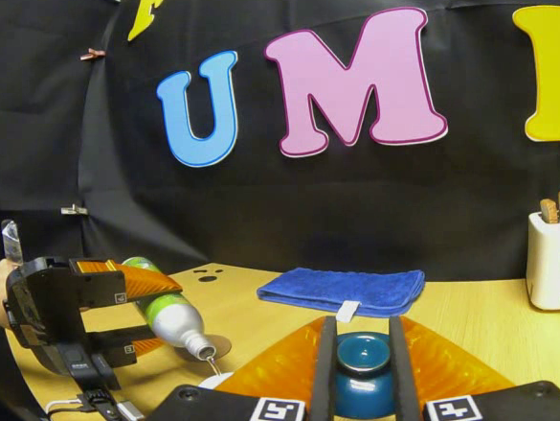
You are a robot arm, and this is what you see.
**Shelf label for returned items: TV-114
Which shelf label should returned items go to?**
Returned items should go to the shelf labeled TV-114.

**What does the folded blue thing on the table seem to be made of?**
It looks like soft, fuzzy towel fabric.

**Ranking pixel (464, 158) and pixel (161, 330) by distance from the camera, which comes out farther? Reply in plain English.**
Pixel (464, 158), by depth.

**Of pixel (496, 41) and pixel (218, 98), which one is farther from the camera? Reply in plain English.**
Pixel (218, 98) is further away.

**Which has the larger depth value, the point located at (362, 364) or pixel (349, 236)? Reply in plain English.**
I'd go with pixel (349, 236).

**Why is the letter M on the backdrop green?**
It's pink, not green.

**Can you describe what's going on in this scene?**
Two grippers with orange fingers are working over a light wooden table, one tilting a green and silver bottle and the other holding a dark teal object. A folded blue cloth lies on the table and a white container stands at the right. Behind it all hangs a black backdrop with big colorful letters.

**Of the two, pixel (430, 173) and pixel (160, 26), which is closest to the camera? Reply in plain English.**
Should be pixel (430, 173).

